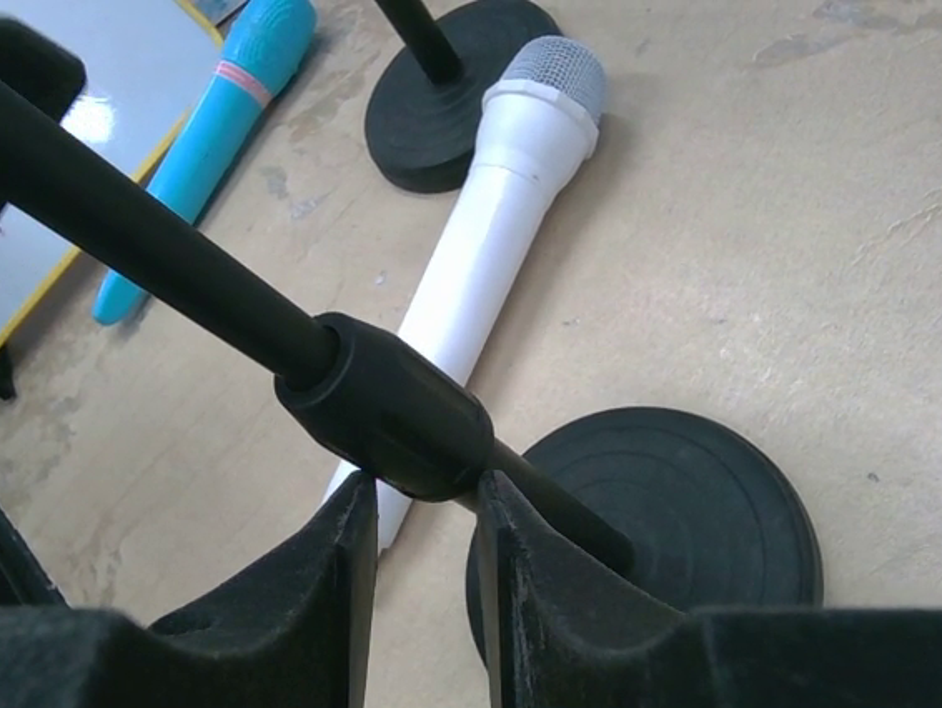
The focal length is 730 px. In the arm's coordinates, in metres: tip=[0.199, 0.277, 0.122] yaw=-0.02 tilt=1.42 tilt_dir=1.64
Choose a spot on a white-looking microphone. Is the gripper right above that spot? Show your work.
White-looking microphone: pixel (536, 140)
Going straight down, the gripper lands at: (427, 485)
Error right in the picture: about 0.007 m
Error up in the picture: about 0.165 m
Picture right, in the arm's axes = (cos(yaw), sin(yaw)) = (cos(-0.02), sin(-0.02)) = (1.000, -0.020)
Picture up, in the arm's axes = (-sin(yaw), cos(yaw)) = (0.020, 1.000)
Move = error right * picture right + error up * picture up = 0.007 * (1.000, -0.020) + 0.165 * (0.020, 1.000) = (0.010, 0.165) m
New position = tip + move = (0.199, 0.277) + (0.010, 0.165) = (0.209, 0.442) m
Distance to move = sqrt(0.010^2 + 0.165^2) = 0.165 m
Lined up (within 0.02 m)? 0.165 >= 0.02, so no
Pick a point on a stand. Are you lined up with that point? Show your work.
Stand: pixel (453, 59)
Going straight down, the gripper lands at: (427, 485)
Error right in the picture: about -0.033 m, after correcting for the viewing angle (in raw pixels, the point is right of the landing spot)
Error up in the picture: about 0.251 m
Picture right, in the arm's axes = (cos(yaw), sin(yaw)) = (cos(-0.02), sin(-0.02)) = (1.000, -0.020)
Picture up, in the arm's axes = (-sin(yaw), cos(yaw)) = (0.020, 1.000)
Move = error right * picture right + error up * picture up = -0.033 * (1.000, -0.020) + 0.251 * (0.020, 1.000) = (-0.028, 0.252) m
New position = tip + move = (0.199, 0.277) + (-0.028, 0.252) = (0.171, 0.529) m
Distance to move = sqrt((-0.028)^2 + 0.252^2) = 0.254 m
Lined up (within 0.02 m)? 0.254 >= 0.02, so no
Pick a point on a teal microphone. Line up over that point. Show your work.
Teal microphone: pixel (198, 167)
Going straight down, the gripper lands at: (427, 485)
Error right in the picture: about -0.211 m
Error up in the picture: about 0.280 m
Picture right, in the arm's axes = (cos(yaw), sin(yaw)) = (cos(-0.02), sin(-0.02)) = (1.000, -0.020)
Picture up, in the arm's axes = (-sin(yaw), cos(yaw)) = (0.020, 1.000)
Move = error right * picture right + error up * picture up = -0.211 * (1.000, -0.020) + 0.280 * (0.020, 1.000) = (-0.205, 0.284) m
New position = tip + move = (0.199, 0.277) + (-0.205, 0.284) = (-0.006, 0.561) m
Distance to move = sqrt((-0.205)^2 + 0.284^2) = 0.350 m
Lined up already (within 0.02 m)? 0.350 >= 0.02, so no
